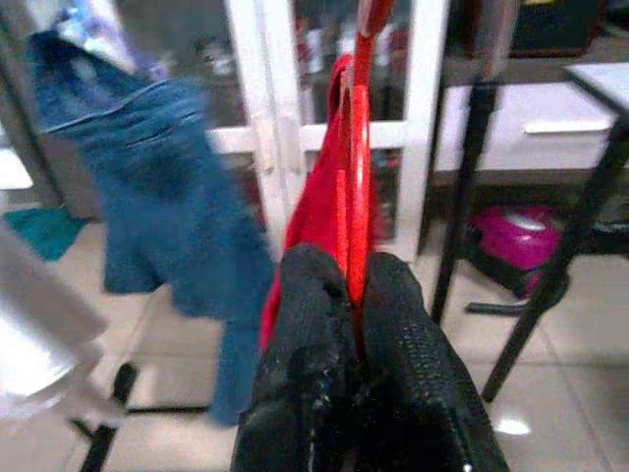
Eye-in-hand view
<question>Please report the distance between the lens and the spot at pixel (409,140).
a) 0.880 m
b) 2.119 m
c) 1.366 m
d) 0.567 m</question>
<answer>a</answer>
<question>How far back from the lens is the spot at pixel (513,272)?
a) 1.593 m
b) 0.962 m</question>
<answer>b</answer>
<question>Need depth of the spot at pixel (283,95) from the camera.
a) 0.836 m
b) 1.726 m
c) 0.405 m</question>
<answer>a</answer>
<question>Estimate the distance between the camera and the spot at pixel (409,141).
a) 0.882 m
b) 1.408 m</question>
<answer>a</answer>
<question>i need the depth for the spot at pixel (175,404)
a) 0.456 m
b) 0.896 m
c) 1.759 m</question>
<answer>b</answer>
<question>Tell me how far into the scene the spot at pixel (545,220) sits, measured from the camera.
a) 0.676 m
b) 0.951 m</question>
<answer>b</answer>
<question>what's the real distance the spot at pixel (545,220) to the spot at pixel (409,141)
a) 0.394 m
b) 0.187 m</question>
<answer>a</answer>
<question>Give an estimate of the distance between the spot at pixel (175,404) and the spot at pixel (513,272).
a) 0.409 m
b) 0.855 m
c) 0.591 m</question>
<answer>b</answer>
